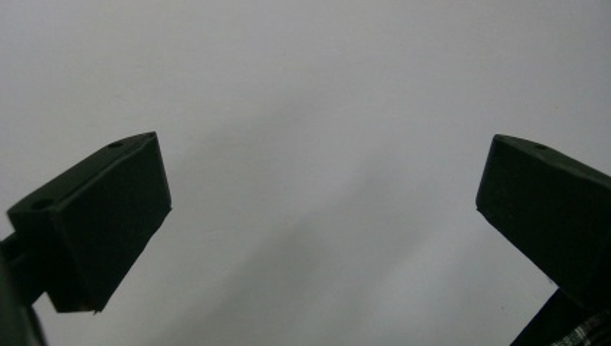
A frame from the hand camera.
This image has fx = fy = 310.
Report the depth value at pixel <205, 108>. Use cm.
18.7 cm.
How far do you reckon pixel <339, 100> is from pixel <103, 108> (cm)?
14.2 cm.
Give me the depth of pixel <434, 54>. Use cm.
20.9 cm.
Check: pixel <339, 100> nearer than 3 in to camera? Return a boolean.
False
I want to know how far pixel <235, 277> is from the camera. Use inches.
5.6 in.
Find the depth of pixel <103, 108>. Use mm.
186 mm.
